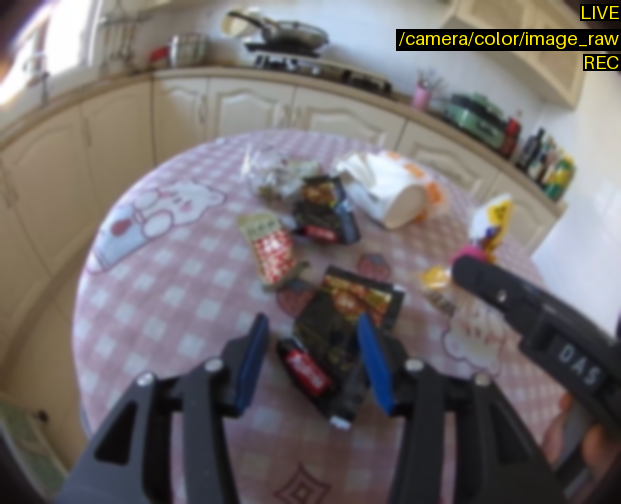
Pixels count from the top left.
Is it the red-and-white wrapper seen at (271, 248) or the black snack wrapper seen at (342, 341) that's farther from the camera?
The red-and-white wrapper

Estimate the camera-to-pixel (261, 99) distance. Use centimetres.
About 75.2 centimeters

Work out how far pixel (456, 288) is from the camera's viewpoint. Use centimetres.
About 11.9 centimeters

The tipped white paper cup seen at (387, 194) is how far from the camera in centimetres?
About 18.9 centimeters

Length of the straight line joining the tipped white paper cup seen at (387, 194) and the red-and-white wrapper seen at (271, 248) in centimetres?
About 10.6 centimeters

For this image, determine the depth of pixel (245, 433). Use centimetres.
About 8.4 centimeters

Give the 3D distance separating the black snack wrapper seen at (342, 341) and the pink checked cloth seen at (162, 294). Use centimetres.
About 10.7 centimeters

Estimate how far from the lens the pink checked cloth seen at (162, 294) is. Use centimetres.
About 12.2 centimeters

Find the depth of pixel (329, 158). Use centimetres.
About 31.0 centimeters

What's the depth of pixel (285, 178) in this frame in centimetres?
About 19.9 centimeters

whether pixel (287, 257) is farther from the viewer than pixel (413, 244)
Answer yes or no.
No

